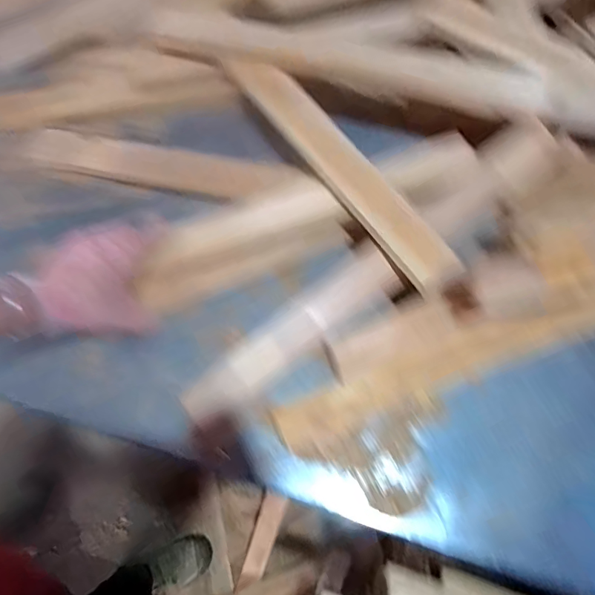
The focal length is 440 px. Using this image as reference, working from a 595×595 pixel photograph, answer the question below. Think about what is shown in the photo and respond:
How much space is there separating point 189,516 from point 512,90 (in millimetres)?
1163

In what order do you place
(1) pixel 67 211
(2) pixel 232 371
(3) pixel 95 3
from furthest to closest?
(3) pixel 95 3, (1) pixel 67 211, (2) pixel 232 371

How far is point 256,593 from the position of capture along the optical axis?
103.1 centimetres

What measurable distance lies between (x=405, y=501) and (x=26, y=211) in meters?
0.62

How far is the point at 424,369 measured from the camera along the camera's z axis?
49.4 centimetres

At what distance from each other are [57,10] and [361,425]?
77.2 centimetres

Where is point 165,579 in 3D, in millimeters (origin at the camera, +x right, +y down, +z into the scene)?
(-335, 717, 1065)

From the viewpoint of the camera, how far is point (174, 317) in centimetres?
54.9

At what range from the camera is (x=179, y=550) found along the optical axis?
43.32 inches

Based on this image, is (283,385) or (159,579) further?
(159,579)

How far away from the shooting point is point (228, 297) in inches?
22.54

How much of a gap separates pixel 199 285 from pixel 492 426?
39.6cm

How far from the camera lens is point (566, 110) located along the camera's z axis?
0.53 m

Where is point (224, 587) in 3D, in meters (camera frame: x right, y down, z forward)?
(-0.183, 0.727, 1.048)

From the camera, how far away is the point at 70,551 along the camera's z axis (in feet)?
3.75

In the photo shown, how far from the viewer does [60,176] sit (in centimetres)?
63.2

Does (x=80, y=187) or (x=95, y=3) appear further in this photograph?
(x=95, y=3)

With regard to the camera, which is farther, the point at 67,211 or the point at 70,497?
the point at 70,497

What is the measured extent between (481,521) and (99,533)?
1068 mm

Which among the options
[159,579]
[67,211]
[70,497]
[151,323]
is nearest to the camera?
[151,323]

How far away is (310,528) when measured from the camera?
108.7cm

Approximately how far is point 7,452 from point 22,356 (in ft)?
2.75

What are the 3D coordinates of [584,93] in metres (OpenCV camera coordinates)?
(0.327, -0.228, 0.529)
